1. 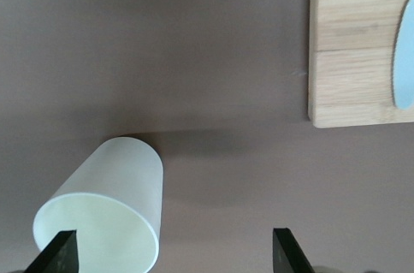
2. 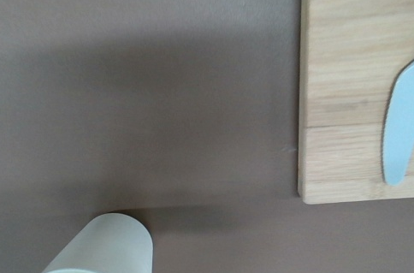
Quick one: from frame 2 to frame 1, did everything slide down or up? up
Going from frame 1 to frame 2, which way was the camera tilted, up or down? up
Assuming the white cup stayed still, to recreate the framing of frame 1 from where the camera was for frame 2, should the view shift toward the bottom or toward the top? toward the bottom
